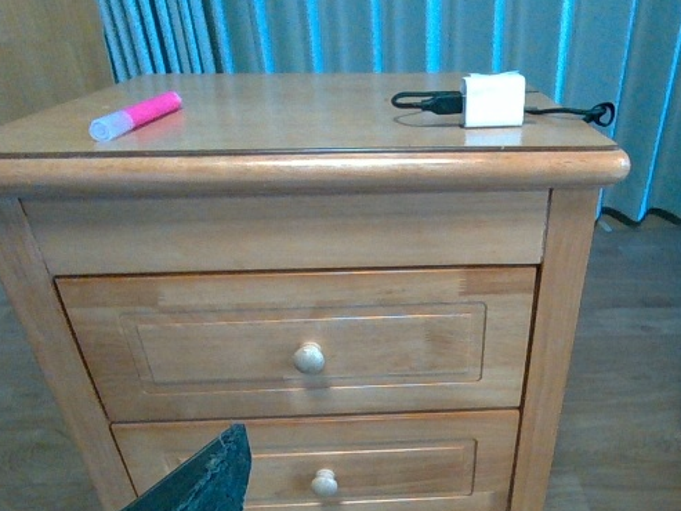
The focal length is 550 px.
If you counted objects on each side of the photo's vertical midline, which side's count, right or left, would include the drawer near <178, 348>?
Left
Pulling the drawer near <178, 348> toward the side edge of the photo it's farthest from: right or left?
Right
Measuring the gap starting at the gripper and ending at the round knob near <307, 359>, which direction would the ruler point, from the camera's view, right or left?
Left
